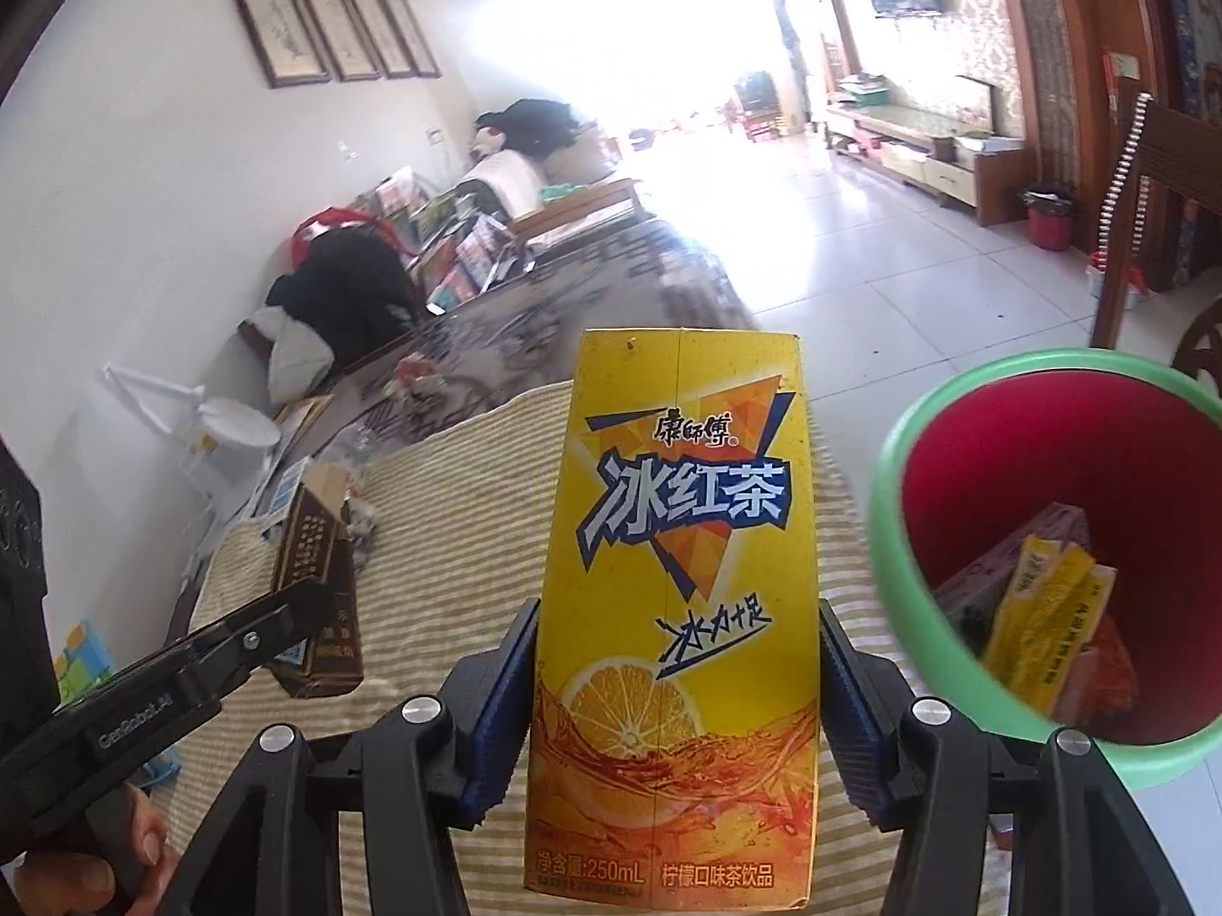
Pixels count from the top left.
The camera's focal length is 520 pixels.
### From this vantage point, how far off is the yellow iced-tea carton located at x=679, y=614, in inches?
The camera is 4 in from the yellow iced-tea carton located at x=679, y=614.

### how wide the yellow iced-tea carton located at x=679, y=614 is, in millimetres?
55 mm or so.

